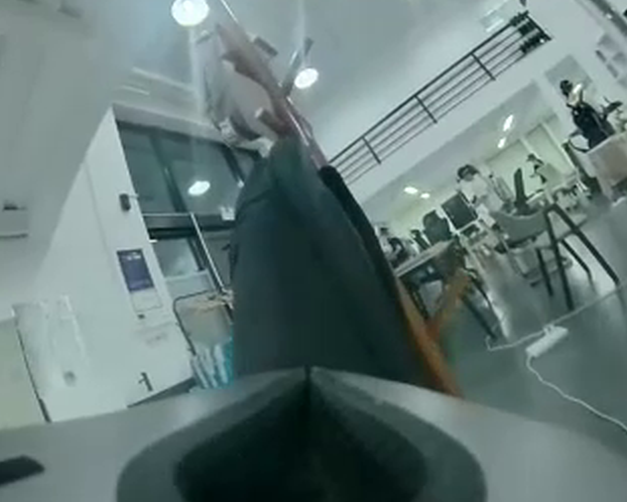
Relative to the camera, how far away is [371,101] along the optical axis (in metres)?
5.992

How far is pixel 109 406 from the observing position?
5.888 feet

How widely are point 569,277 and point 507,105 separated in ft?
14.064

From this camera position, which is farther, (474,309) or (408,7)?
(408,7)

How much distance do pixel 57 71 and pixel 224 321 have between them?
303.6 centimetres

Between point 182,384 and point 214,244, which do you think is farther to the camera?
point 214,244

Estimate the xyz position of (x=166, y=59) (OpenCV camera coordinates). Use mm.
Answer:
(-2251, -2883, 3830)

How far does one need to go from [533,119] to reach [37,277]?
7983 millimetres

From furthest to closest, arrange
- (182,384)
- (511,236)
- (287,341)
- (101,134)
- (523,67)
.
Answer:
(523,67) > (101,134) > (182,384) > (511,236) > (287,341)

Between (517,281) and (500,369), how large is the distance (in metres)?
1.742

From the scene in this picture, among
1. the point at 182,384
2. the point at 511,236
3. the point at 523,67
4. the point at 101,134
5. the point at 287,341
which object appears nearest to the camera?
the point at 287,341

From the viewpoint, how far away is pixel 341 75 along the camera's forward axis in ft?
19.532

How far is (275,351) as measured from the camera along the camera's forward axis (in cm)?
16.0

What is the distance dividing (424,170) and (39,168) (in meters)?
6.099

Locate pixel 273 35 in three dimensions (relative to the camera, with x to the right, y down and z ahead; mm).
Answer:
(-695, -3720, 4496)

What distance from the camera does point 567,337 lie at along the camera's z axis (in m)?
1.353

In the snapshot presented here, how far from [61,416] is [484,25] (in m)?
7.988

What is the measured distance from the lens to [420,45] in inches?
207.21

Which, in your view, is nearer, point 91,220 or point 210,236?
point 91,220

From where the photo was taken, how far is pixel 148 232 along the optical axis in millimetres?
3508

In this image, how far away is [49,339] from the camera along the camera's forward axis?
1.710 m

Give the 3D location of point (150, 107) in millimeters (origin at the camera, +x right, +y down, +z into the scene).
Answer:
(-2525, -2171, 4039)

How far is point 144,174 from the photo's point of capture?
156.78 inches
